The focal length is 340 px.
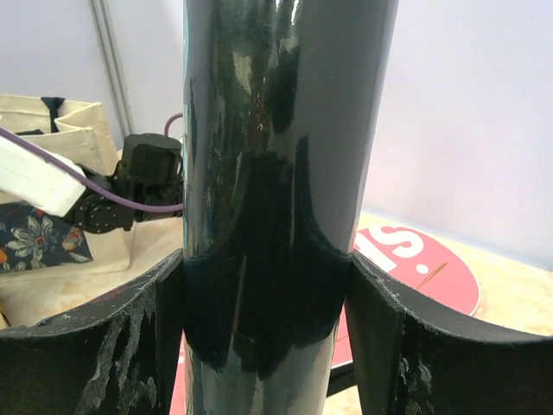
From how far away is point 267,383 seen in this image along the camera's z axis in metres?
0.114

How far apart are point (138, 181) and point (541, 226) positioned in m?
0.681

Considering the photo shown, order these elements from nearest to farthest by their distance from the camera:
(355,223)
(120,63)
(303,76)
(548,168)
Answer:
1. (303,76)
2. (355,223)
3. (548,168)
4. (120,63)

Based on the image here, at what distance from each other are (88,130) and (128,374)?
0.455 m

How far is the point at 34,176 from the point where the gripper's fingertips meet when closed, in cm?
33.2

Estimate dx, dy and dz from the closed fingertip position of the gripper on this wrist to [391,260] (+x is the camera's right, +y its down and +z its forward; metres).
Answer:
(0.210, 0.070, 0.454)

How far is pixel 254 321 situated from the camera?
10.6 centimetres

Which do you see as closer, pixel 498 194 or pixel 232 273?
pixel 232 273

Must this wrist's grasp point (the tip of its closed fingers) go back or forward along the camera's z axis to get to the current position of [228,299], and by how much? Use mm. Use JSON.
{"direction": "back", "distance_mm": 44}

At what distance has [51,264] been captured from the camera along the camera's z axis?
55.2cm

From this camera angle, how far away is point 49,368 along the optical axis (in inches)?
2.01

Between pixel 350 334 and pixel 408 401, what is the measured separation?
0.171ft

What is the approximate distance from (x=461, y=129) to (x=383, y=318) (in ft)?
1.968

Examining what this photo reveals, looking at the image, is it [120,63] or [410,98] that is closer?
[410,98]

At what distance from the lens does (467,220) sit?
0.664 meters

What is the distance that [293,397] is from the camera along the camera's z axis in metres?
0.120

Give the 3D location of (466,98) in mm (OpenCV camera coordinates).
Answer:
(316, -185, 559)

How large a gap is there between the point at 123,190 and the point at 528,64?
1.997ft

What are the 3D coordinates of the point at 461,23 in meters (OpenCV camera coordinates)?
(0.283, -0.284, 0.510)

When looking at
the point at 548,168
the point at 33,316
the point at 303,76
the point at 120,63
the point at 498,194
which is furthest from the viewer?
the point at 120,63

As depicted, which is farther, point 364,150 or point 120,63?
point 120,63

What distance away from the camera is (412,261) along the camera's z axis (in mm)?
601

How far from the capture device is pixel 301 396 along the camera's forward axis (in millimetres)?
122

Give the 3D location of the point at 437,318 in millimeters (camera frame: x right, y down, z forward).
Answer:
(37, 25, 77)

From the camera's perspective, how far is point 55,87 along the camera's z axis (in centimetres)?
79.6

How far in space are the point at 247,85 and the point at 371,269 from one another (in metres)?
0.072

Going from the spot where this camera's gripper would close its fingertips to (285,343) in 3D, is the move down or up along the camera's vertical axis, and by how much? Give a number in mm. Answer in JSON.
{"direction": "down", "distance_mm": 23}
